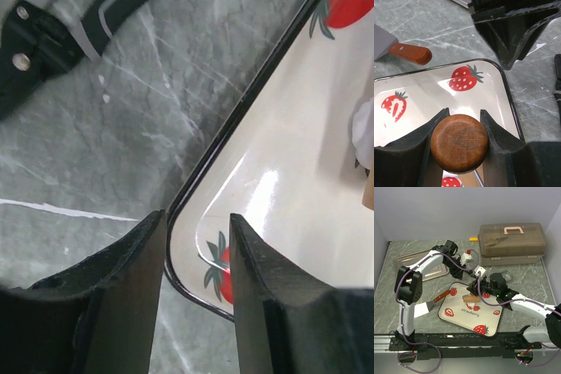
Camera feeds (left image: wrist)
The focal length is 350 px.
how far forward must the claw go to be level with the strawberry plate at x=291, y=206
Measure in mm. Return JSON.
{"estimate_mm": 55}

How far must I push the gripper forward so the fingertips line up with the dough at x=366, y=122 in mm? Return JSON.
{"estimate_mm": 98}

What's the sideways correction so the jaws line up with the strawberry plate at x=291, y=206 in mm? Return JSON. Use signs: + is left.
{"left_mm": -59}

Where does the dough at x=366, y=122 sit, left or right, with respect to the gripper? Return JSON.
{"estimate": "right"}

